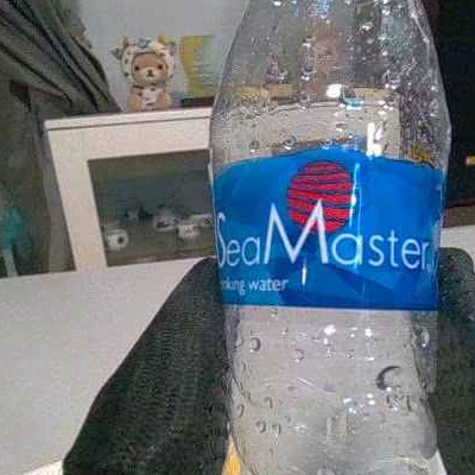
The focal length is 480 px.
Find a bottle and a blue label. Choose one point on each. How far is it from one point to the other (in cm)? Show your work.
Bottle: at (330, 126), depth ≈ 8.2 cm
Blue label: at (330, 227), depth ≈ 7.7 cm
Offset across the image ≈ 1.7 cm
Depth offset = 8.2 − 7.7 = 0.5 cm
Distance = √(offset across the image² + depth offset²) = √(1.7² + 0.5²) = 1.8 cm
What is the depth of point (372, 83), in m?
0.084
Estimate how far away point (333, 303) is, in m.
0.078
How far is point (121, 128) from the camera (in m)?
0.922
